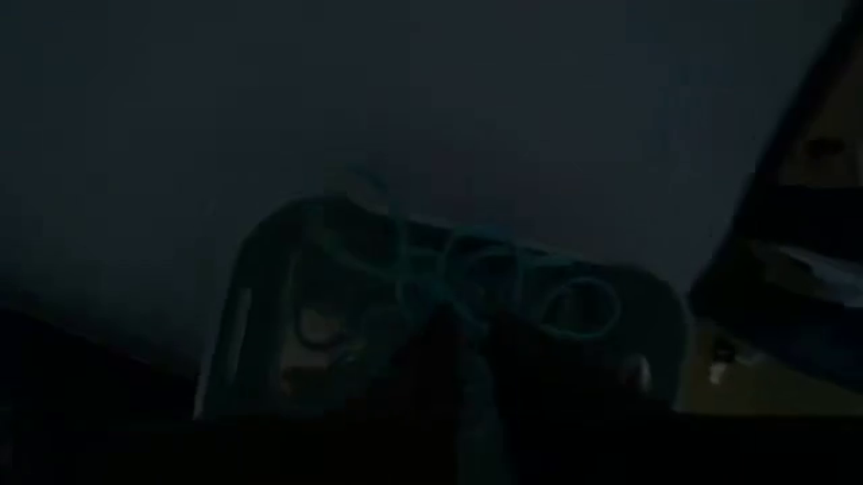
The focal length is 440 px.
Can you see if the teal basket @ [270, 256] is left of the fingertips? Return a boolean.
True
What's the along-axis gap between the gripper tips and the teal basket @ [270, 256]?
5.9 centimeters.
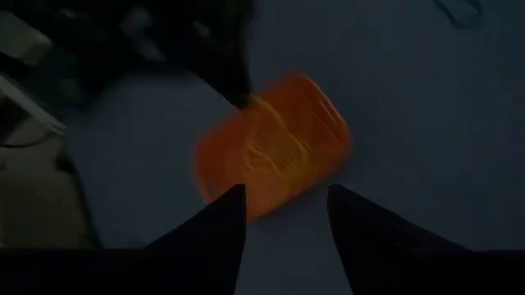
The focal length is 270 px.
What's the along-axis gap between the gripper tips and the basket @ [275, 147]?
19.0 centimeters.
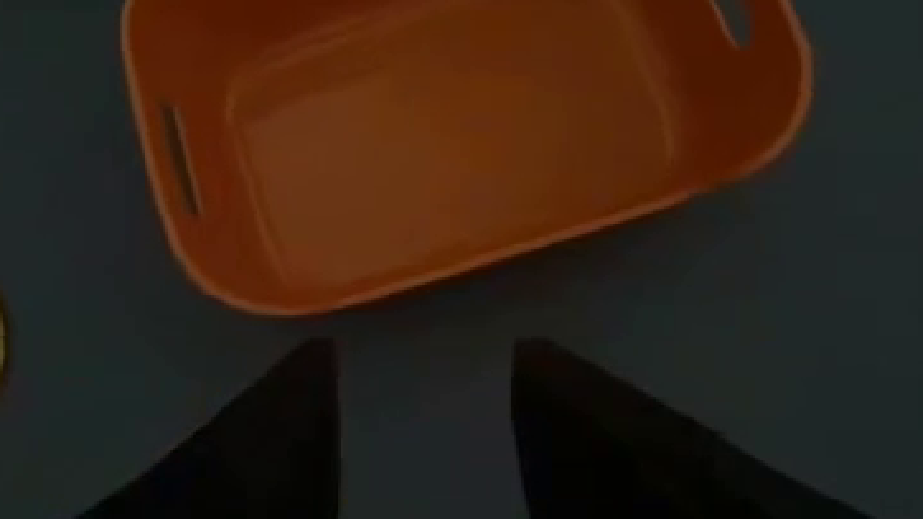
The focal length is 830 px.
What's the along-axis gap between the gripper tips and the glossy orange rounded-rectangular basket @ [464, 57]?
16.3 centimeters.
